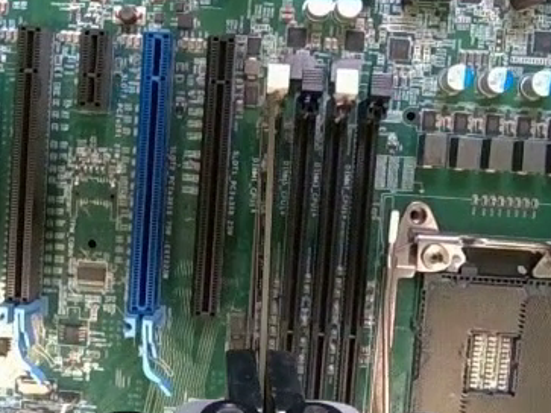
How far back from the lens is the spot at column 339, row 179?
The spot at column 339, row 179 sits about 194 mm away.
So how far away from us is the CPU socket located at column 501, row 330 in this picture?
204 mm or so.
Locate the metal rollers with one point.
I can't find the metal rollers in this picture.
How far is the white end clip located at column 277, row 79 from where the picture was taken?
Somewhere near 179 mm.
